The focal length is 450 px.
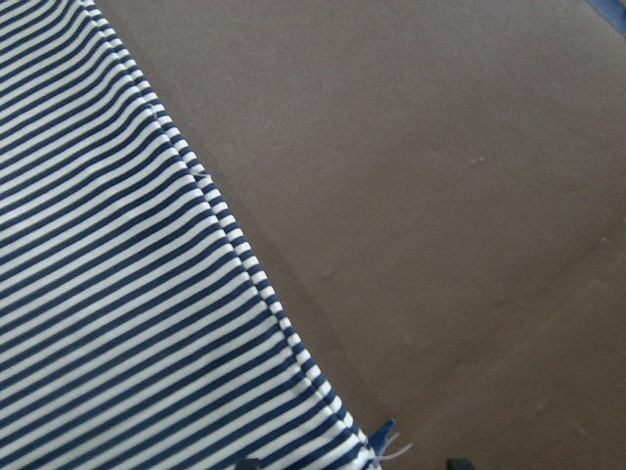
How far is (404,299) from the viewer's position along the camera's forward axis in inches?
6.61

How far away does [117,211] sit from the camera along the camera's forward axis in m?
0.179

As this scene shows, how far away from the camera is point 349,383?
16.2 cm

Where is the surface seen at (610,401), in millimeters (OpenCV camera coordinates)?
(103, 58, 156)

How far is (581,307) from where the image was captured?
16.3 cm

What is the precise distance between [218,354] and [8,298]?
0.085 metres

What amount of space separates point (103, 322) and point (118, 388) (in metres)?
0.025

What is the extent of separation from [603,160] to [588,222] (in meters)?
0.027

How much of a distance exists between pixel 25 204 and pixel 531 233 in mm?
199

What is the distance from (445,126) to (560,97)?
0.158 ft

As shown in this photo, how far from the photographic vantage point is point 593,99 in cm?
18.1

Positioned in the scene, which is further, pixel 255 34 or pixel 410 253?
pixel 255 34

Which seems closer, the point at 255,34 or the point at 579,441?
the point at 579,441

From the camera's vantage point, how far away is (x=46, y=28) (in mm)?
200

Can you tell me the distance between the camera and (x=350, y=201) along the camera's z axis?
178mm

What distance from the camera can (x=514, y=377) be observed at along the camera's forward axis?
0.159 meters

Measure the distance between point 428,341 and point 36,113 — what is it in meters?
0.184

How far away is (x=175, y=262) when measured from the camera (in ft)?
0.567

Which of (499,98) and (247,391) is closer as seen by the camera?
(247,391)

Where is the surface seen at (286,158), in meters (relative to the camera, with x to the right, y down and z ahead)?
(-0.011, -0.031, 0.184)

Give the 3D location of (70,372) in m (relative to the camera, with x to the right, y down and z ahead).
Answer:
(-0.089, 0.051, 0.165)
